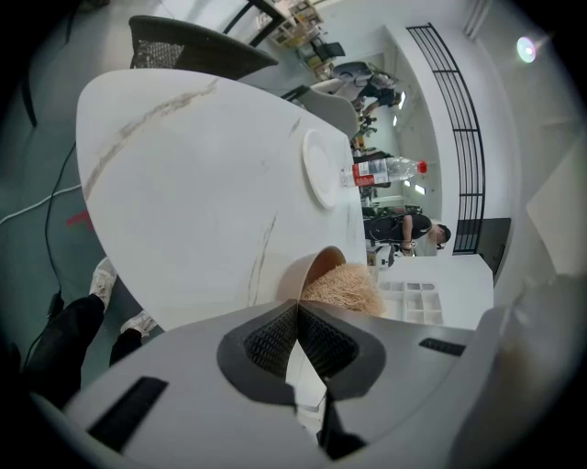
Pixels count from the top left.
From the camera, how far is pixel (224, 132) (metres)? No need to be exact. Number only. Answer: 0.10
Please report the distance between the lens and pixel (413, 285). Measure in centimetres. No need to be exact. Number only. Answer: 204
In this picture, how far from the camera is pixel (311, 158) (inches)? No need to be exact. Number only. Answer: 9
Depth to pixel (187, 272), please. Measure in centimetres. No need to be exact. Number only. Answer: 8
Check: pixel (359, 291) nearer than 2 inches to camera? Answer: nope
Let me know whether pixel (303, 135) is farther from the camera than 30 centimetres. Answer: nope
